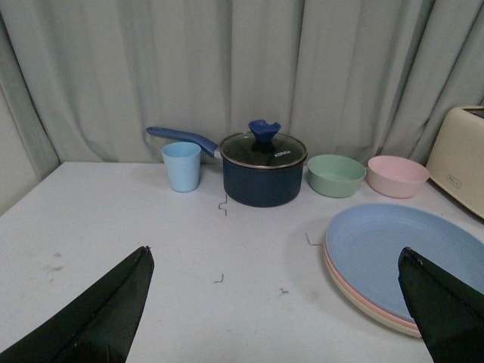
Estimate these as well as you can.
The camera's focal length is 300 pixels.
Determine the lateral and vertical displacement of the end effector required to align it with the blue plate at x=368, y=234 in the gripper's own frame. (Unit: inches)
right by 7.8 inches, down by 9.6 inches

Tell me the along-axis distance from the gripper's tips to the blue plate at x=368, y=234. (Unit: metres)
0.307 metres

